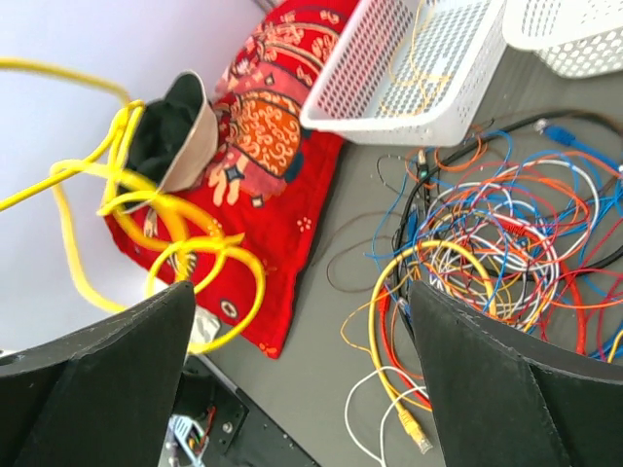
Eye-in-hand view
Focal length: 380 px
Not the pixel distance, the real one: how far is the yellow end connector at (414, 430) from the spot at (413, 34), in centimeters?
61.5 cm.
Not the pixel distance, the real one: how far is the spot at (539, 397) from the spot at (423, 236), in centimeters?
41.5 cm.
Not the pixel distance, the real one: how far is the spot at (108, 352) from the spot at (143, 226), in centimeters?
64.8 cm.
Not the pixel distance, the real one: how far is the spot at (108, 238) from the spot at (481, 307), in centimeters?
69.5 cm.
